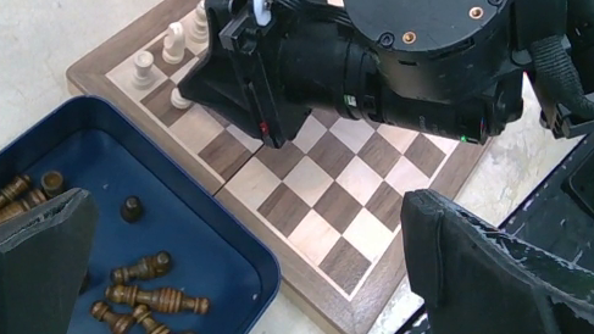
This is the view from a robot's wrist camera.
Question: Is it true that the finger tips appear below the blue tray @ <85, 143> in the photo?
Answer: yes

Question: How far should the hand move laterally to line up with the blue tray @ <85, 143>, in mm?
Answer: left 136mm

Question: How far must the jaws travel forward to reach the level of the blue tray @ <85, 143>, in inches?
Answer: 6.3in

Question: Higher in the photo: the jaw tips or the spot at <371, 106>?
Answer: the spot at <371, 106>

